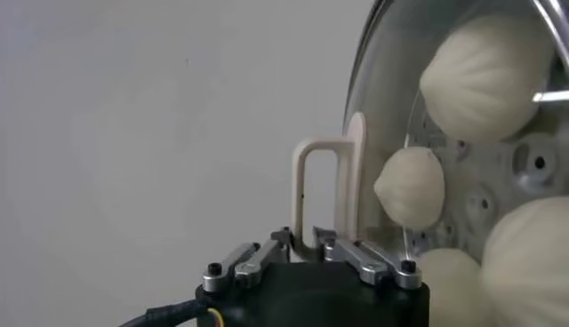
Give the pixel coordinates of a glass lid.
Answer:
(381,107)

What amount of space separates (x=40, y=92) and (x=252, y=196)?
1.354 ft

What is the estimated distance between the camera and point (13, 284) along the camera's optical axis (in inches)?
22.36

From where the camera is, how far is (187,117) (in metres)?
0.507

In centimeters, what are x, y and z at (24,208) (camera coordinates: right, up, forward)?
(-49.2, -7.9, 54.1)

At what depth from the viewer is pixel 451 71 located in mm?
190

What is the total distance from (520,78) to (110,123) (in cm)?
56.8

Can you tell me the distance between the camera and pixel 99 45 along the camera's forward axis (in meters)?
0.492

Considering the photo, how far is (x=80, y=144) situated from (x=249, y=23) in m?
0.369

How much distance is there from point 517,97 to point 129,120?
1.768ft

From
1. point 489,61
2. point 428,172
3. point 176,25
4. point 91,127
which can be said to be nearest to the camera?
point 489,61

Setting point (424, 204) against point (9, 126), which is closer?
point (424, 204)

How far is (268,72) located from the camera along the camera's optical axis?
1.629ft

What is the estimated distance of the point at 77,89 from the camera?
0.504m

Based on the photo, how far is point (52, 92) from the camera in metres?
0.506

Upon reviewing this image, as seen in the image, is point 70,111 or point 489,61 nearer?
point 489,61

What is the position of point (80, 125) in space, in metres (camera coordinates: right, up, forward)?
(-0.369, 0.072, 0.515)

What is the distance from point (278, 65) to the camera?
495mm
